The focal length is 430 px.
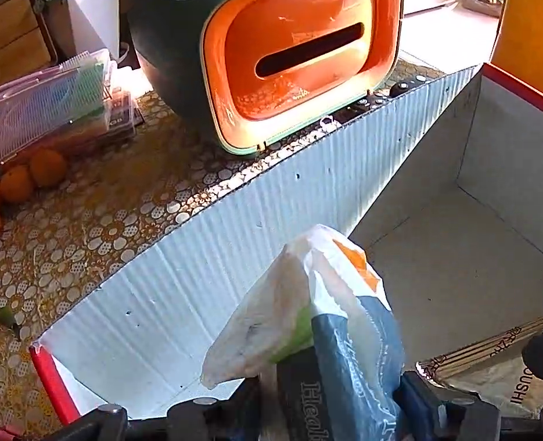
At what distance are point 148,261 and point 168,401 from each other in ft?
0.342

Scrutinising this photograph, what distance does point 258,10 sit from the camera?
259mm

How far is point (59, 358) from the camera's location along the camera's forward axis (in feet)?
0.492

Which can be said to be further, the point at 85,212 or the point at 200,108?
the point at 85,212

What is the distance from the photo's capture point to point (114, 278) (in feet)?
0.508

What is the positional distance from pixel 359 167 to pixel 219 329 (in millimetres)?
110

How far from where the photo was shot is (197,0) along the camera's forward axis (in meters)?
0.242

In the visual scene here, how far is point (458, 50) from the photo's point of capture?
1.519 m

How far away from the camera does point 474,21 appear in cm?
169.9

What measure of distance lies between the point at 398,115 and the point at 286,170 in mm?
72

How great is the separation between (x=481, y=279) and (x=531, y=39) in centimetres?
39.9

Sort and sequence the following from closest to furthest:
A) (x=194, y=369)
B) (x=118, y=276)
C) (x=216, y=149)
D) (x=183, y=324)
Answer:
1. (x=118, y=276)
2. (x=183, y=324)
3. (x=194, y=369)
4. (x=216, y=149)

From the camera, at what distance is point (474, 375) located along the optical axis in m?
0.199

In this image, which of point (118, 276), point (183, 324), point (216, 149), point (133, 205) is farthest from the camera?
point (216, 149)

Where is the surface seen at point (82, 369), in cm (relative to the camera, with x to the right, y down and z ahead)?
(-8.1, 5.9, 16.2)

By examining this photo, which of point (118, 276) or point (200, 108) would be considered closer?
point (118, 276)

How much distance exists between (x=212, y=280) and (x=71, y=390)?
0.080 metres

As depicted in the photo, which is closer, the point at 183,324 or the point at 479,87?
the point at 183,324

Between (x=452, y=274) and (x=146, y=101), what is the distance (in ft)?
1.130

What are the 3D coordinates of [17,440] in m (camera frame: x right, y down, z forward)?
(-0.159, 0.123, 0.205)

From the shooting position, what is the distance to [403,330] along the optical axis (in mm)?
236

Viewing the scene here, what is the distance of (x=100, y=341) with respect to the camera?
6.45 inches

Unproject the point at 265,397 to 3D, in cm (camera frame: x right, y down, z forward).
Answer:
(-0.3, 4.7, 11.0)
